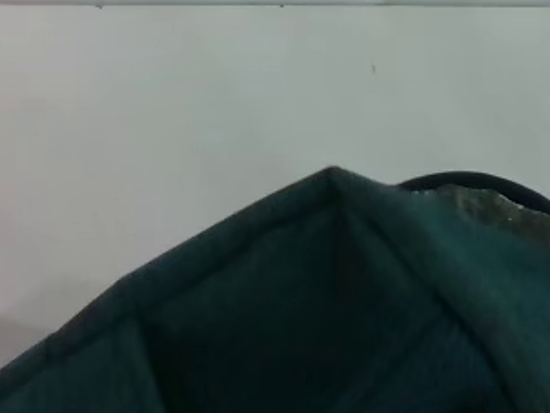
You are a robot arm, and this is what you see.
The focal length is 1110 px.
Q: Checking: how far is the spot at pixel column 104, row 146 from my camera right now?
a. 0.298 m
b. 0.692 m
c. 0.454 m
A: c
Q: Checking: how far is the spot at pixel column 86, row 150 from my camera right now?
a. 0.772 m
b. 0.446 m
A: b
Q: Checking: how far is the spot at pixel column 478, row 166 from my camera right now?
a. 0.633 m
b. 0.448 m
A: a
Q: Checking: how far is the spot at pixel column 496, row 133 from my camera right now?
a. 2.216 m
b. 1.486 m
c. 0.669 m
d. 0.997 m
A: c
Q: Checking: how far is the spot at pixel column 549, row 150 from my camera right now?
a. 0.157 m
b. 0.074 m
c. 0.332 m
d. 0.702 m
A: d
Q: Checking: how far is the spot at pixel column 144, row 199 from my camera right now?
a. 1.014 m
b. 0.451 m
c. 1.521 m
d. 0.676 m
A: b
